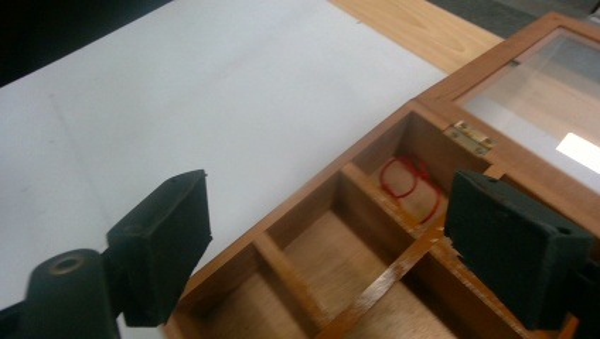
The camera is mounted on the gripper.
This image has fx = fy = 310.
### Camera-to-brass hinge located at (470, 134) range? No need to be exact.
Around 180 millimetres.

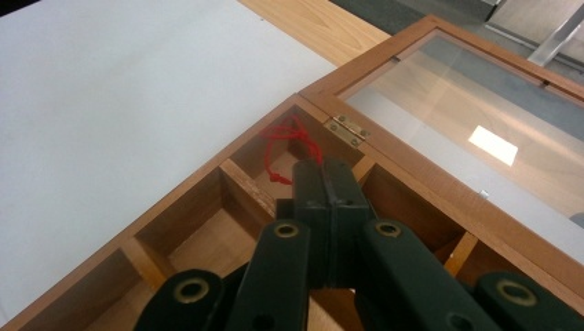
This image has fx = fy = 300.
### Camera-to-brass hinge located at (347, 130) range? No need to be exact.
Around 182 millimetres.

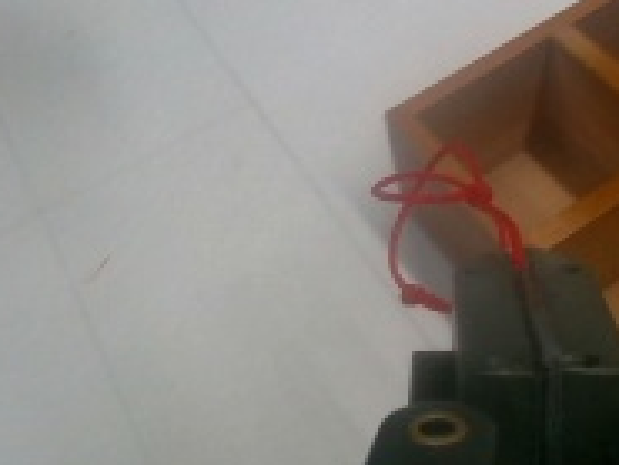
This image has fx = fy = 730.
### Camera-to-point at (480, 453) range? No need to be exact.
Around 67 millimetres.

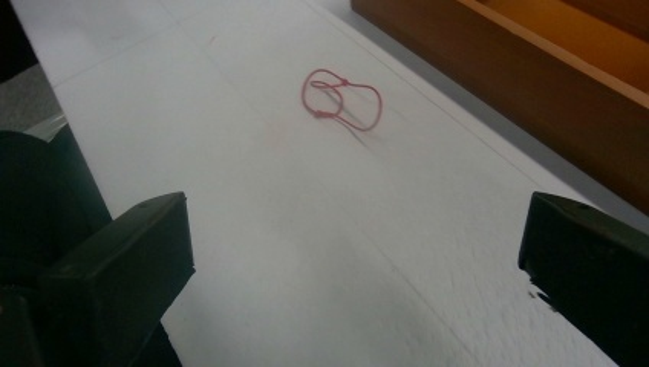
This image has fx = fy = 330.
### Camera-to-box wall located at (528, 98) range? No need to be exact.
Around 184 millimetres.

